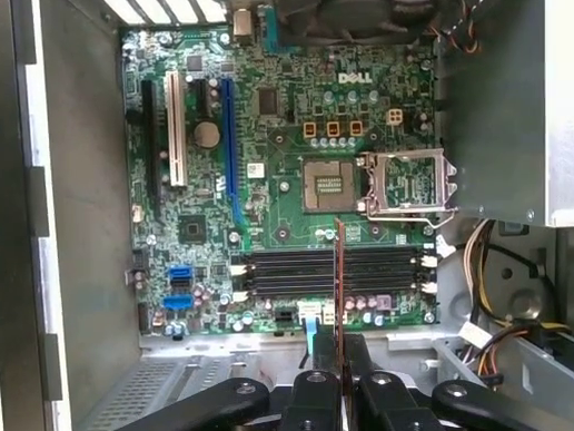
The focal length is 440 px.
Q: hey which is further back, the surface at (364, 420) or the surface at (25, 95)
A: surface at (25, 95)
Q: Give me the difference in range between the surface at (455, 86) and the surface at (57, 424), the first being farther. I need it in m.
A: 0.115
Q: Which of these is closer to the viewer: the surface at (316, 289) or the surface at (91, 281)?
A: surface at (91, 281)
Q: Report the depth value at the surface at (552, 292). I need it in m.
A: 0.362
